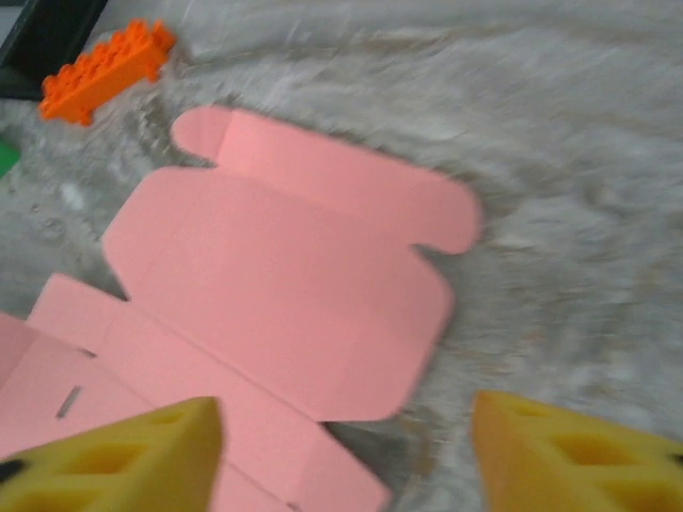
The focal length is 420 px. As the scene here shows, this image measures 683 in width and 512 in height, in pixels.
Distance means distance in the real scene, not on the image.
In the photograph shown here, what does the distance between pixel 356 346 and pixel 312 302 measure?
0.114 feet

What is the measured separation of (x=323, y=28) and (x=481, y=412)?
28.4 centimetres

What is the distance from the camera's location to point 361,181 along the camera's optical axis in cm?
24.3

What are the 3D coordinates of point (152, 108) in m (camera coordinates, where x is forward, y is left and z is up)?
(0.313, 0.144, 0.112)

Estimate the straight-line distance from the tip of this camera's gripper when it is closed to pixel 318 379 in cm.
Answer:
12.2

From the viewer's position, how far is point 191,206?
0.889ft

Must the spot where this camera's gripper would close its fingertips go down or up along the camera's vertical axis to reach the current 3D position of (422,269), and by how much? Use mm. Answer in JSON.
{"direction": "up", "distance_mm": 29}

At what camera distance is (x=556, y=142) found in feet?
0.717

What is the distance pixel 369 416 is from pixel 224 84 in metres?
0.245

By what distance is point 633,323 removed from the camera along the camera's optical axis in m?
0.182

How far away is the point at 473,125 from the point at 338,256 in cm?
10.6

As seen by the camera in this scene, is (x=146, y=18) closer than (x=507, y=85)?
No

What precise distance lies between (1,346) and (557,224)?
33.6 cm

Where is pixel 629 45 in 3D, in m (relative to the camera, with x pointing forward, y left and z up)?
(0.225, -0.156, 0.115)

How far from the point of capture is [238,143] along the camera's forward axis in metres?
0.278

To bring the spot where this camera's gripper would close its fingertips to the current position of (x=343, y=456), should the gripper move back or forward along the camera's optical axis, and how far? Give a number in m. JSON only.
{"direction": "forward", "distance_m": 0.103}

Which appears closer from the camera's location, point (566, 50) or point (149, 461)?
point (149, 461)

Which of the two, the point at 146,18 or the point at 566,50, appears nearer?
the point at 566,50

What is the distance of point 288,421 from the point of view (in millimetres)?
208

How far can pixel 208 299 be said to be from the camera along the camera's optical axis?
245 millimetres

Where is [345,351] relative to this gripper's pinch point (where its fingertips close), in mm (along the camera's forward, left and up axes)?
(119, 0, -13)

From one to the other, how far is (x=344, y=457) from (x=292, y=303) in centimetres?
8.2

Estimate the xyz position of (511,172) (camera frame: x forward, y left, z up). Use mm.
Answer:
(220, -89, 45)

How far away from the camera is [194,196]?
0.896 feet

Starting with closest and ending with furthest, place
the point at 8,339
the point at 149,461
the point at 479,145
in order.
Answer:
the point at 149,461, the point at 479,145, the point at 8,339

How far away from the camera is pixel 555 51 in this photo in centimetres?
23.6

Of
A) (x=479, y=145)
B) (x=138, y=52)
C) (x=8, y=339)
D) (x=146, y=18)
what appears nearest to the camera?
(x=479, y=145)
